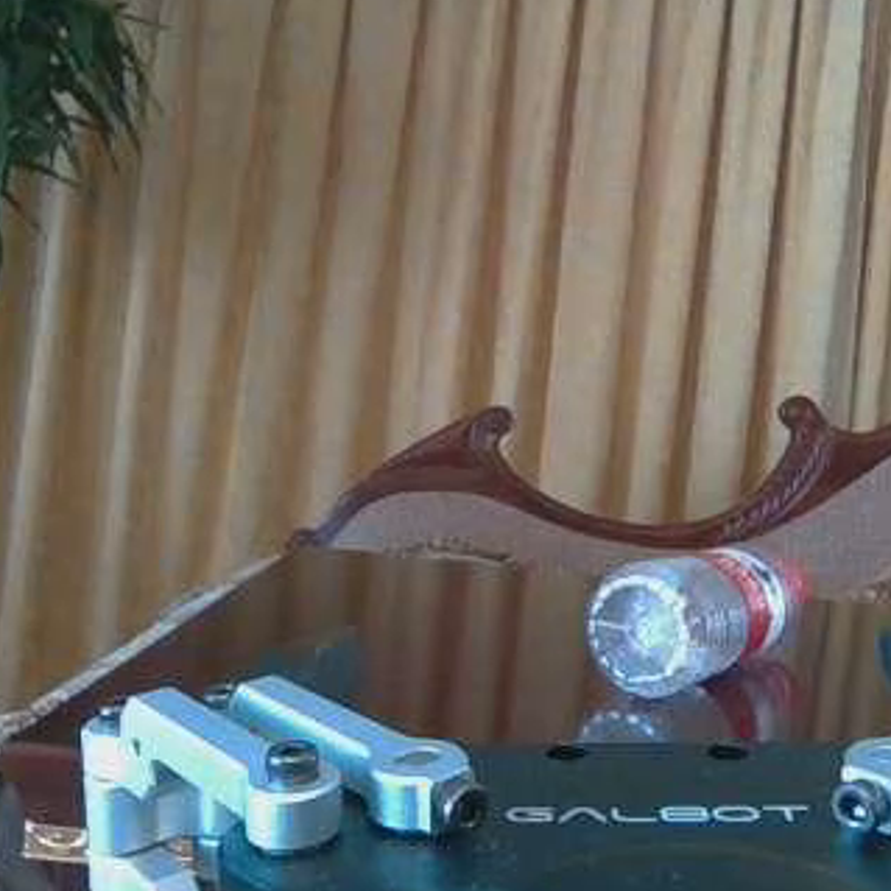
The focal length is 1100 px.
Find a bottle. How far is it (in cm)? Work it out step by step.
Location: (668, 618)
Edge pixels: (674, 560), (719, 671)
Span in pixels = sqrt((719 - 674)^2 + (671 - 560)^2) = 120 px
True span: about 5.8 cm
Depth = focal length * true span / span in pixels = 1100 * 5.8 / 120 = 53.2 cm
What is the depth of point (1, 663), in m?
2.50
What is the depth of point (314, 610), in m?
0.62
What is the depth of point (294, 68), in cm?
250.6
